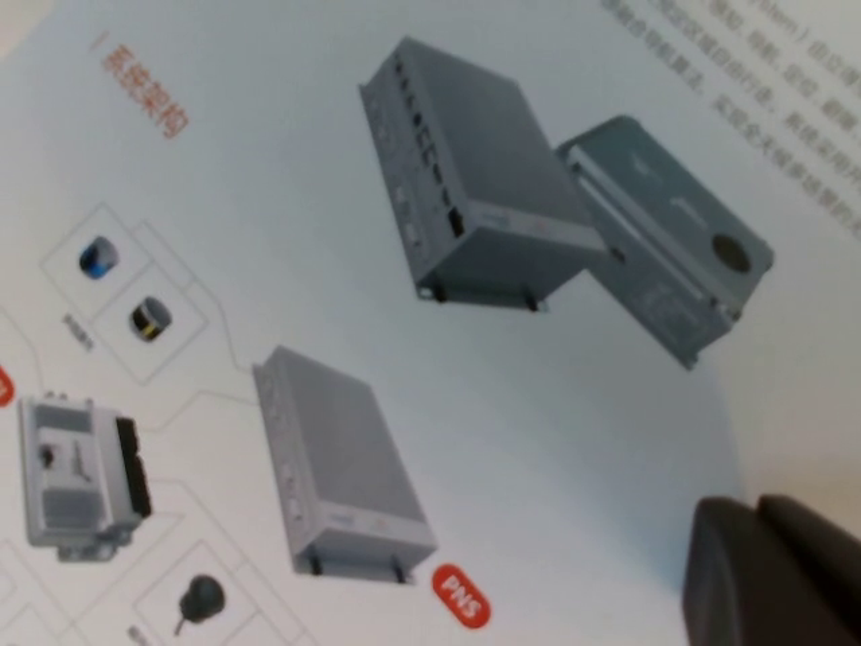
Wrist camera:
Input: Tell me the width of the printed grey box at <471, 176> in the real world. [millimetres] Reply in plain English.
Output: In reality, the printed grey box at <471, 176> is 30 millimetres wide.
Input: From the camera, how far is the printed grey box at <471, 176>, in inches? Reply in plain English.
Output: The depth of the printed grey box at <471, 176> is 5.4 inches.
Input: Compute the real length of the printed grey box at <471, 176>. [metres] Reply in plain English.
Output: At its longest, the printed grey box at <471, 176> measures roughly 0.053 metres.
